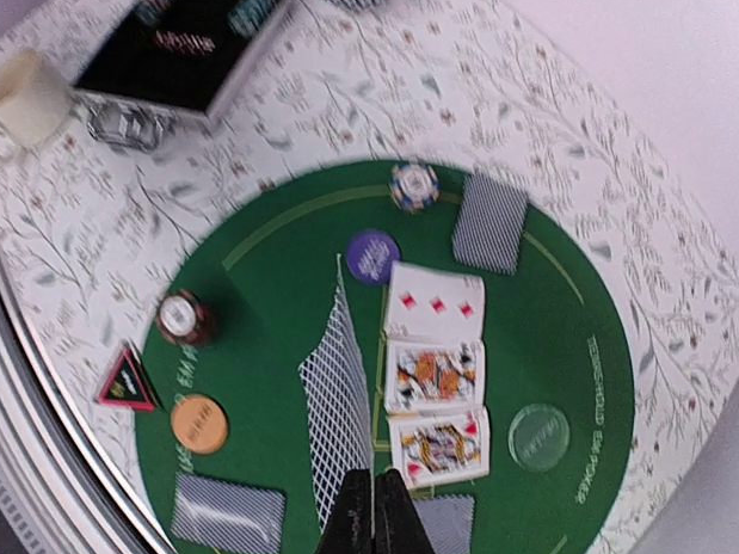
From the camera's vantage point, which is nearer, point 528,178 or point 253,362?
point 253,362

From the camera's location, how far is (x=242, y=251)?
1.142 feet

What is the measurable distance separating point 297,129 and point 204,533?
1.264ft

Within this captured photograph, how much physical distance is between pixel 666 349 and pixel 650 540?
0.22 meters

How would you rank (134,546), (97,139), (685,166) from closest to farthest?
(134,546)
(97,139)
(685,166)

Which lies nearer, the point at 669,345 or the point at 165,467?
the point at 165,467

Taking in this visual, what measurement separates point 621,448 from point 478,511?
0.540 feet

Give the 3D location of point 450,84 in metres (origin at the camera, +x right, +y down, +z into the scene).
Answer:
(0.091, -0.215, 0.414)

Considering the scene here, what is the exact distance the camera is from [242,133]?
14.86 inches

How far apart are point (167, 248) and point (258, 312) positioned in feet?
0.35

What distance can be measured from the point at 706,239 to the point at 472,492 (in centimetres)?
43.5

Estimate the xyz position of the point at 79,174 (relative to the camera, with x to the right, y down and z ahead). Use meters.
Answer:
(-0.312, -0.110, 0.352)

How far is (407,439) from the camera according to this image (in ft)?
1.05

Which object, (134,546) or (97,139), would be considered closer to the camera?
(134,546)

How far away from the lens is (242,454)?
0.31 m

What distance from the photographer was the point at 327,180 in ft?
1.22

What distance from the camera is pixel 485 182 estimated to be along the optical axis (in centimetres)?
37.5

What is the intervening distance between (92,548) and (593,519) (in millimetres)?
494

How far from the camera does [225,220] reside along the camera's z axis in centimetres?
35.3

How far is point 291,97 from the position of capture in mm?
392

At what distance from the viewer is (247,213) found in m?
0.36

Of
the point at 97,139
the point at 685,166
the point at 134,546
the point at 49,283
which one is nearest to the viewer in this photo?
the point at 134,546

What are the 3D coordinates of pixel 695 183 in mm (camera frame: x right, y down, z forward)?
(428, -123, 407)
